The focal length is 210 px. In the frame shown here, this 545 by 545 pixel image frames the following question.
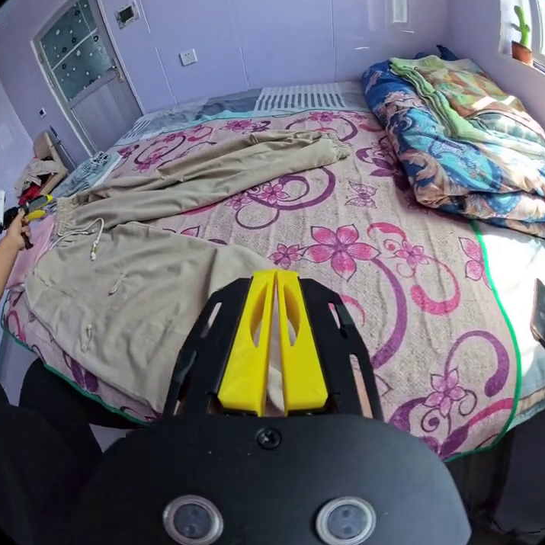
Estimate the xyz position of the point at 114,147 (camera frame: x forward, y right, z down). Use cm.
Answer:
(95.6, -94.6, -74.7)

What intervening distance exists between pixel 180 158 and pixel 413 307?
0.745m

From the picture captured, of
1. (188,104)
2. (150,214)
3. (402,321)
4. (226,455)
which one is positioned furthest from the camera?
(188,104)

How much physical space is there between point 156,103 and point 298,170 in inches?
59.77

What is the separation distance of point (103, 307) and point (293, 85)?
1484 millimetres

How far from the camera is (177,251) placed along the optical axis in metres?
0.417

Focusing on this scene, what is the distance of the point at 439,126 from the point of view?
0.381 meters

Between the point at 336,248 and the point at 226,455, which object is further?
the point at 336,248

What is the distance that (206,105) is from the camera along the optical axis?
3.382 feet

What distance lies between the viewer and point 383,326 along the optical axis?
295 mm

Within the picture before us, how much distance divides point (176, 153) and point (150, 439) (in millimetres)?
881

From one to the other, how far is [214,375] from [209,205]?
49.8cm

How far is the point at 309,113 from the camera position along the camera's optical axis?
725mm

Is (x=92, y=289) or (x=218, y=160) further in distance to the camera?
(x=218, y=160)

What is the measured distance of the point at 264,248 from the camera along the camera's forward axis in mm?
406

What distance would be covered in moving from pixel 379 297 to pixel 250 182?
1.275 feet

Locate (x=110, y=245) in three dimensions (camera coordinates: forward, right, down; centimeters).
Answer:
(47.1, -42.5, -7.0)

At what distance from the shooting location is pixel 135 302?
0.370 m

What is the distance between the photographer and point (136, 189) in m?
0.580

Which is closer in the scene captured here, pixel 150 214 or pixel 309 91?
pixel 150 214

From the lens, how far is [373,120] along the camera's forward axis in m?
0.641

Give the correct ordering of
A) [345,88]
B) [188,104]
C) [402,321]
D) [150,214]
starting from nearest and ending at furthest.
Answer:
[402,321]
[150,214]
[345,88]
[188,104]

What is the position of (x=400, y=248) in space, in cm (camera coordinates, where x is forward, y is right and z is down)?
(36.3, 24.1, -4.5)
